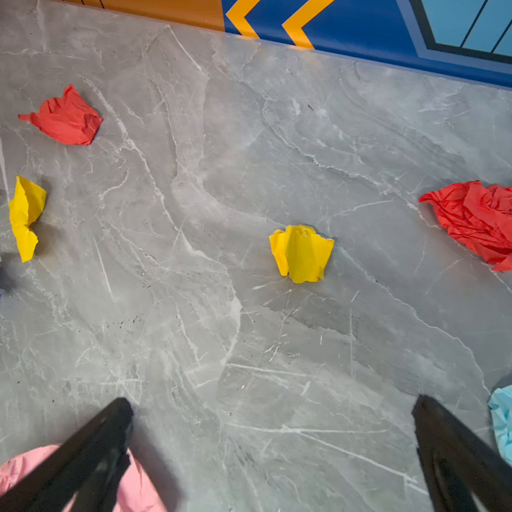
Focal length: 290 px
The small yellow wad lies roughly 168mm from the fingertips.
